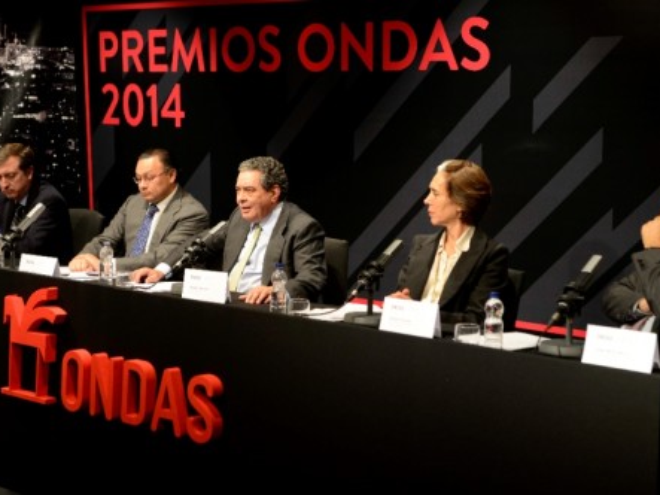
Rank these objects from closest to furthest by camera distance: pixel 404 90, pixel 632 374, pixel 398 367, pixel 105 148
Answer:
pixel 632 374
pixel 398 367
pixel 404 90
pixel 105 148

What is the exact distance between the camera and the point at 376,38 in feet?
19.2

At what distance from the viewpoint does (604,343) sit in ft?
9.31

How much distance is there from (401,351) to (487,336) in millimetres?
232

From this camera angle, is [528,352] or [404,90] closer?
[528,352]

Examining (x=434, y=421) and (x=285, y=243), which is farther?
(x=285, y=243)

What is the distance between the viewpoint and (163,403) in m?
3.76

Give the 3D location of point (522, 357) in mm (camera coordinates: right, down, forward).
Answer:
(467, 266, 2920)

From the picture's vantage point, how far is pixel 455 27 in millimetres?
5537

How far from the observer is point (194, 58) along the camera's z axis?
6696 millimetres

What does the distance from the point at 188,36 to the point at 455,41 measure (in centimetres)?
180

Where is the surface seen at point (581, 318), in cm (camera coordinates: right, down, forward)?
(110, 31, 524)

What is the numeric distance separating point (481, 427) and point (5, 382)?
2.05 meters

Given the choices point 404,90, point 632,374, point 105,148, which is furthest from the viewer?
point 105,148

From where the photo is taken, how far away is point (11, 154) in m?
5.45

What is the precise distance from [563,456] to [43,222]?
10.4ft

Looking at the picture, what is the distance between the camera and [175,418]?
368 centimetres

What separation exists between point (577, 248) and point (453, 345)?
2335 mm

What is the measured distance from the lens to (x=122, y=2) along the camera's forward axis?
6958 mm

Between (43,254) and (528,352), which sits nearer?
(528,352)

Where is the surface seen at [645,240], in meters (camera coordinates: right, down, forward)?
(1.01, -0.02, 3.83)

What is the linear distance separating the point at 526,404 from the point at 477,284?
43.7 inches

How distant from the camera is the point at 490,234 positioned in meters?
5.56
